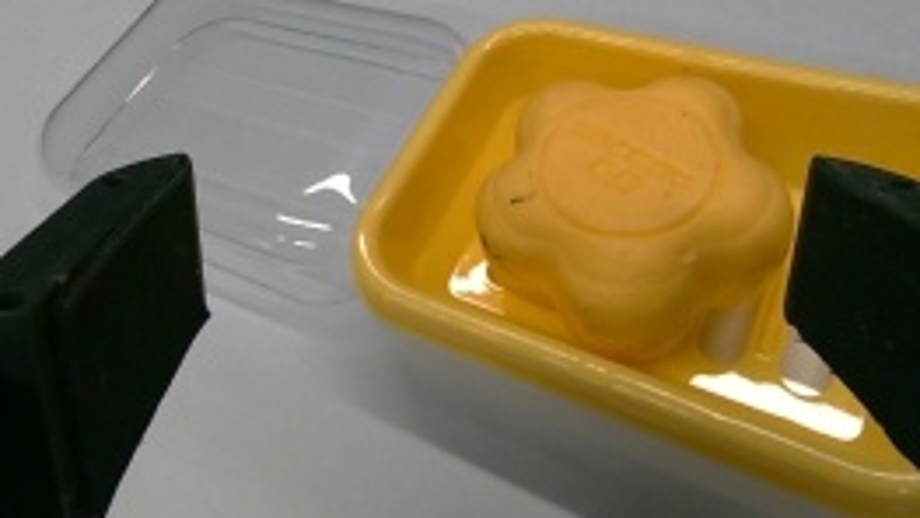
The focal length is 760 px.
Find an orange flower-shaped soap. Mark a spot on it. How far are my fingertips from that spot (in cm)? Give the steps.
Where the fingertips would meet: pixel (489, 211), depth ≈ 11.2 cm
Orange flower-shaped soap: pixel (634, 211), depth ≈ 15.0 cm
Ahead = object depth − fingertip depth = 15.0 − 11.2 = 3.8 cm
Right of the fingertips ≈ 3.2 cm
Down from the fingertips ≈ 0.2 cm
Straight-line distance = √(ahead² + right² + down²) = √(3.8² + 3.2² + 0.2²) = 5.0 cm
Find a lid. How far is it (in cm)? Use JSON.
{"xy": [278, 85], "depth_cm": 26.6}
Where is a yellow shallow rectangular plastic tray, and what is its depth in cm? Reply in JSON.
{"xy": [799, 439], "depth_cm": 12.8}
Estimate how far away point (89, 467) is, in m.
0.069
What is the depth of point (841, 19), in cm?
22.8
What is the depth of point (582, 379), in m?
0.143
